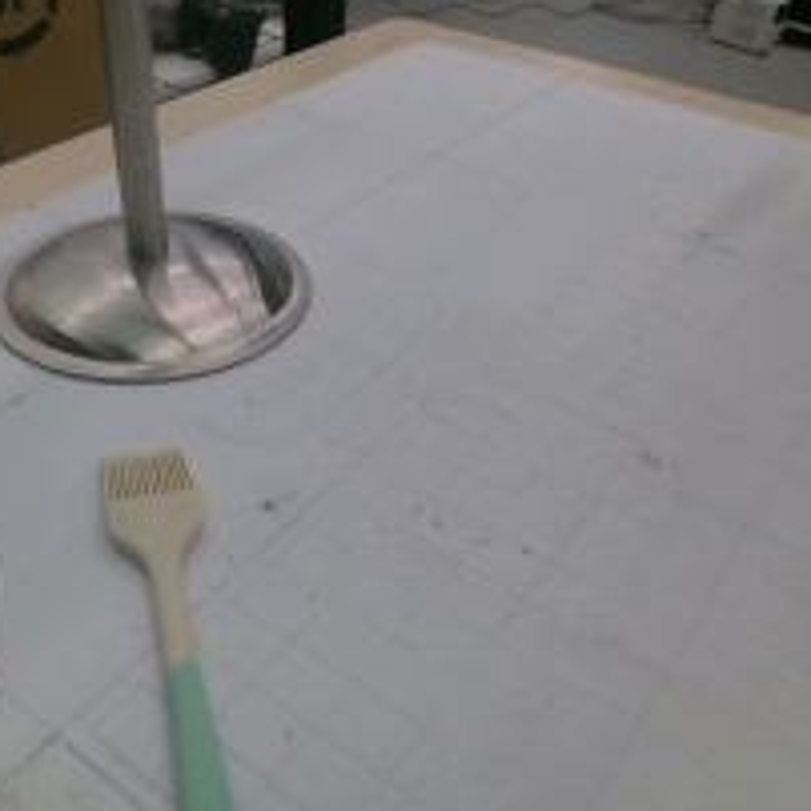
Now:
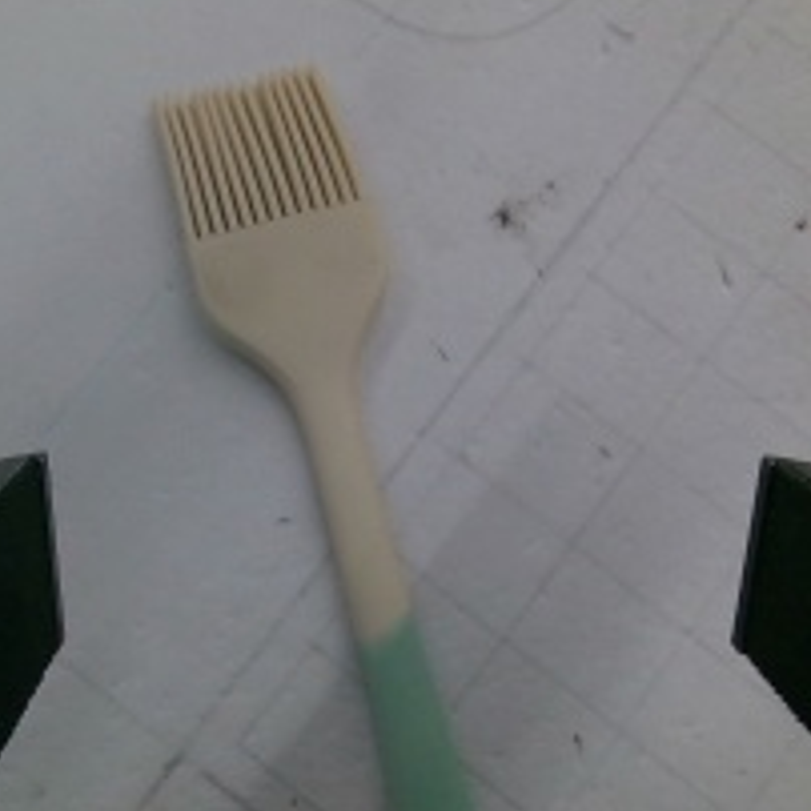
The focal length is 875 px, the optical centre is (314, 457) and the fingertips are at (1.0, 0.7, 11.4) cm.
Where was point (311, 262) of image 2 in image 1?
[166, 510]
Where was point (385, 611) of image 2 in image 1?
[182, 660]
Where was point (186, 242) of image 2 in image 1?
[105, 503]
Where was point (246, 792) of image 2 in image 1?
[90, 756]
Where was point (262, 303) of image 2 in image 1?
[139, 524]
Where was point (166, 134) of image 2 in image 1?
[104, 468]
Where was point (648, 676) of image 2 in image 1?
[332, 703]
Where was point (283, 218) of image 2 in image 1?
[154, 495]
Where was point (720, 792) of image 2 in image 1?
[373, 763]
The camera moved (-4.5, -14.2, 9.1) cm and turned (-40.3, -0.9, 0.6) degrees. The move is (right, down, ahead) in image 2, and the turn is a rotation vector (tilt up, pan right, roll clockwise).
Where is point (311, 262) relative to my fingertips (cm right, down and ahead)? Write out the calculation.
Match in image 1: (166, 510)
Lens distortion: small
With the camera's turn undone = (166, 510) rotated by (40.3, 0.9, -0.6) degrees = (143, -195)
Shift in y = -195 − 262 = -457 px
Pixels from centre = -195 − 457 = -652 px
Depth = (focal length × move down − pixels from centre × move ahead) ÷ shift = (875 × (-14.2) − (-652) × 9.1) ÷ (-457) = (-12425 − (-5933.2)) ÷ (-457) = -6491.8 ÷ (-457) = 14.2 cm
Right of the camera = (x − centre x) × depth ÷ focal length = (311 − 314) × 14.2 ÷ 875 = 0.0 cm
Down from the camera = (y − centre y) × depth ÷ focal length = (262 − 457) × 14.2 ÷ 875 = -3.2 cm
Offset = (right, down, depth) − fingertips = (0.0, -3.2, 14.2) − (1.0, 0.7, 11.4) = (-1.0, -3.9, 2.8) cm
Would closing now pinch that exact spot? no
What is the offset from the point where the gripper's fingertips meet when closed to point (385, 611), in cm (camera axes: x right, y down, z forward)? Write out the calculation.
Match in image 1: (182, 660)
Lens distortion: small
With the camera's turn undone = (182, 660) rotated by (40.3, 0.9, -0.6) degrees = (184, 8)
Shift in y = 8 − 611 = -603 px
Pixels from centre = 8 − 457 = -449 px
Depth = (focal length × move down − pixels from centre × move ahead) ÷ shift = (875 × (-14.2) − (-449) × 9.1) ÷ (-603) = (-12425 − (-4085.9)) ÷ (-603) = -8339.1 ÷ (-603) = 13.8 cm
Right of the camera = (x − centre x) × depth ÷ focal length = (385 − 314) × 13.8 ÷ 875 = 1.1 cm
Down from the camera = (y − centre y) × depth ÷ focal length = (611 − 457) × 13.8 ÷ 875 = 2.4 cm
Offset = (right, down, depth) − fingertips = (1.1, 2.4, 13.8) − (1.0, 0.7, 11.4) = (0.1, 1.7, 2.4) cm
Would closing now pinch that exact spot? no
